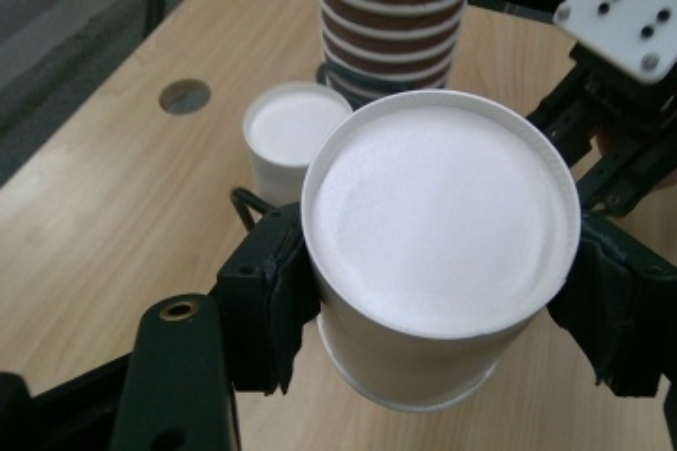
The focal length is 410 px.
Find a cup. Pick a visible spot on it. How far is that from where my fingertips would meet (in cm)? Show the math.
Where the fingertips would meet: at (421, 253), depth ≈ 11.4 cm
Cup: at (440, 212), depth ≈ 8.1 cm
Ahead = object depth - fingertip depth = 8.1 - 11.4 = -3.3 cm
Right of the fingertips ≈ 0.1 cm
Down from the fingertips ≈ -1.0 cm
Distance = sqrt(ahead^2 + right^2 + down^2) = sqrt((-3.3)^2 + 0.1^2 + (-1.0)^2) = 3.4 cm
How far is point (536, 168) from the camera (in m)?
0.085
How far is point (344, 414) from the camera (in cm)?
27.0
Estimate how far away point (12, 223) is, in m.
0.329
